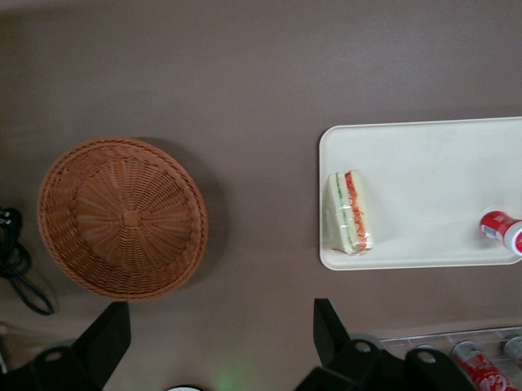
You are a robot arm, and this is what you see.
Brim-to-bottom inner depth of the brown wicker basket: 1.8 inches
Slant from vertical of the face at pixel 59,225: 29 deg
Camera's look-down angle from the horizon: 76 deg
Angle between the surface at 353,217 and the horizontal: 44 deg
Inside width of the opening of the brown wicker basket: 10.7 inches
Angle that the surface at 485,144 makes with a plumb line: 89 deg
